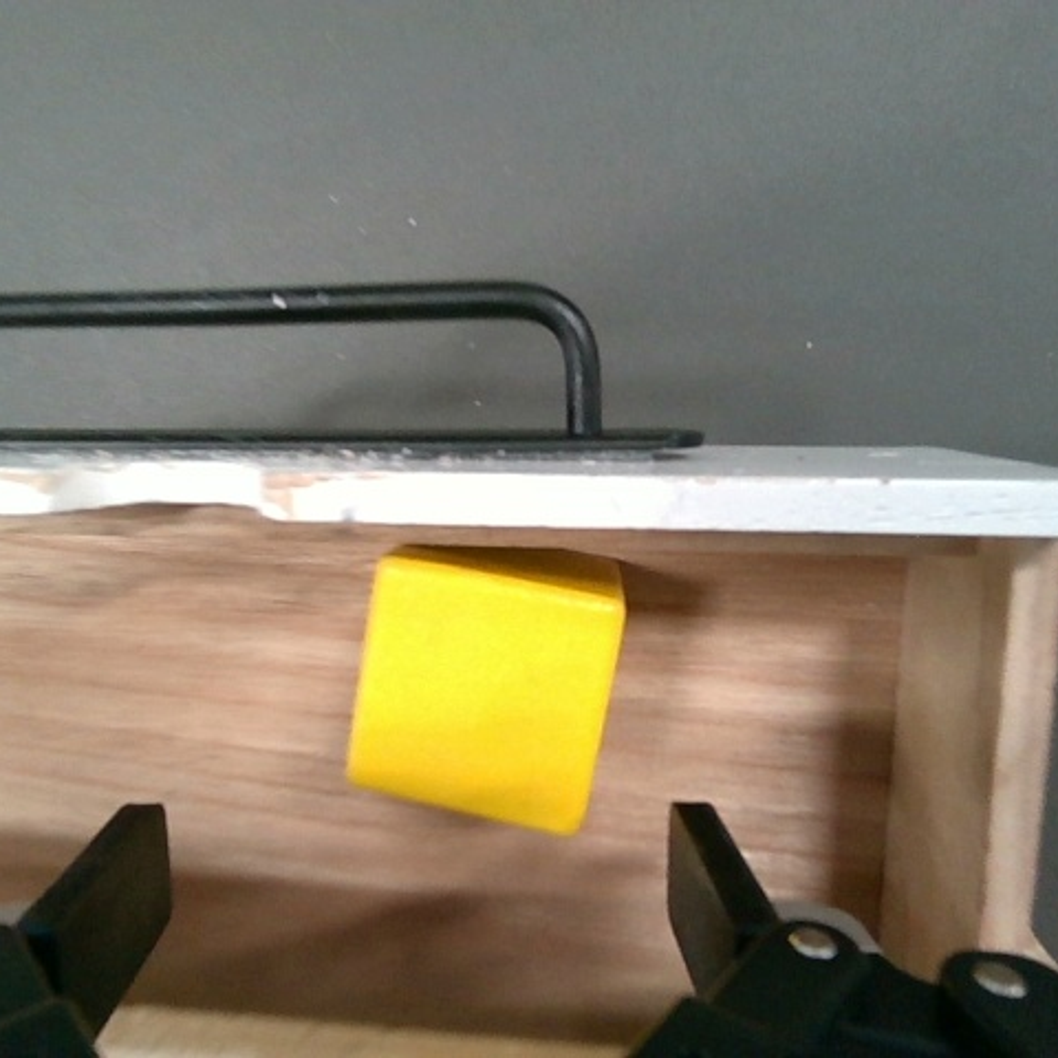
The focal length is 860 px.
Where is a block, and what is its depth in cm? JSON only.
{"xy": [488, 640], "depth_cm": 16.8}
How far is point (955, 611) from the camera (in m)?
0.175
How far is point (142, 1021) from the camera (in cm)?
24.0
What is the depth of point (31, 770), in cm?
24.1
